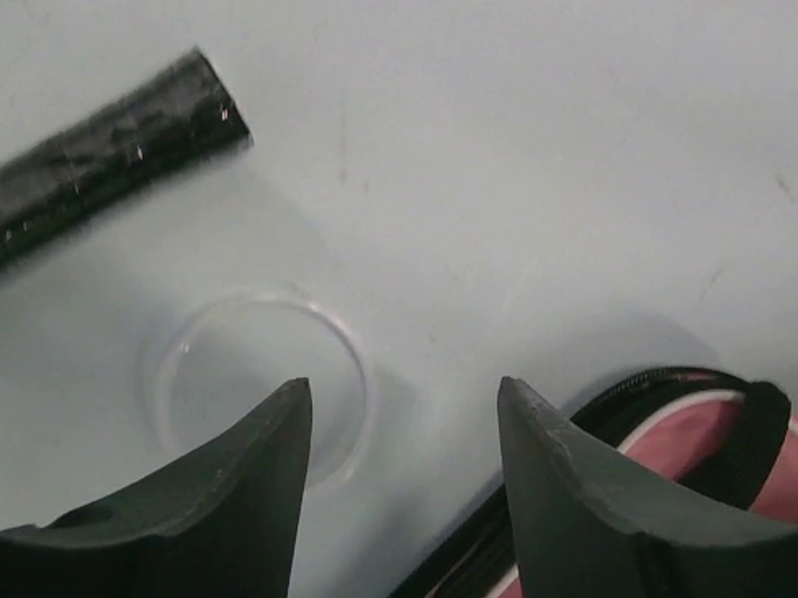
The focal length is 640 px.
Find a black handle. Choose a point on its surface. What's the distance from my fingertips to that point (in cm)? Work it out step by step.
Where the fingertips would meet: pixel (403, 380), depth ≈ 14.9 cm
Black handle: pixel (61, 178), depth ≈ 16.9 cm
Ahead = object depth - fingertip depth = 16.9 - 14.9 = 2.0 cm
Right of the fingertips ≈ -9.1 cm
Down from the fingertips ≈ -5.1 cm
Total distance = √(ahead² + right² + down²) = √(2.0² + (-9.1)² + (-5.1)²) = 10.6 cm
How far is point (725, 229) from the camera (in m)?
0.217
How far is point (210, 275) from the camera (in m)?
0.192
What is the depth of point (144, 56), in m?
0.192
